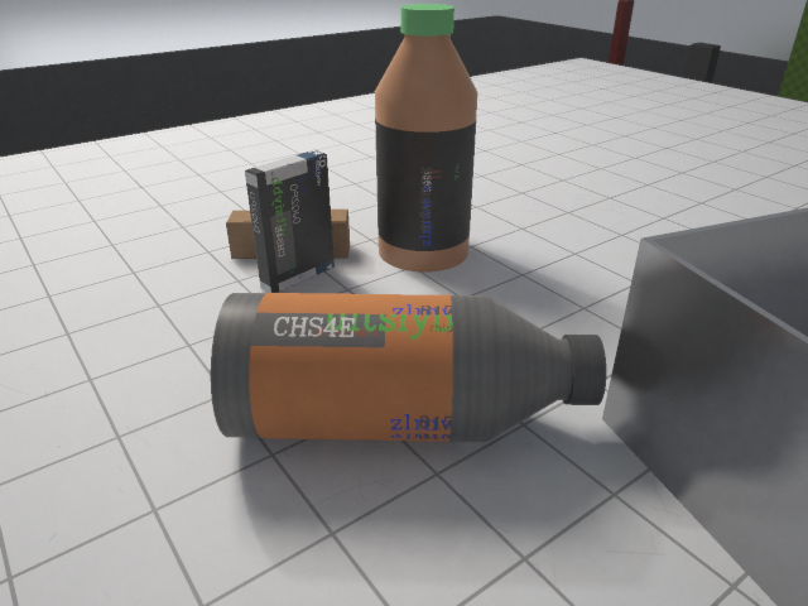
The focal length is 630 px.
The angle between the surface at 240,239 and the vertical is 0 deg.
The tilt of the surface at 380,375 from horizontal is 59 deg.
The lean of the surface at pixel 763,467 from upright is 0 deg.
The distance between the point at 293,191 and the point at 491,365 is 18.2 cm.
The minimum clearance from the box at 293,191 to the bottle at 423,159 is 3.3 cm.
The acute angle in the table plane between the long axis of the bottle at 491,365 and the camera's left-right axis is 1 deg.
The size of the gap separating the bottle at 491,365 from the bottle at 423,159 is 11.1 cm.
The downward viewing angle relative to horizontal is 31 deg.
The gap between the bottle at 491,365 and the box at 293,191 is 7.9 cm.
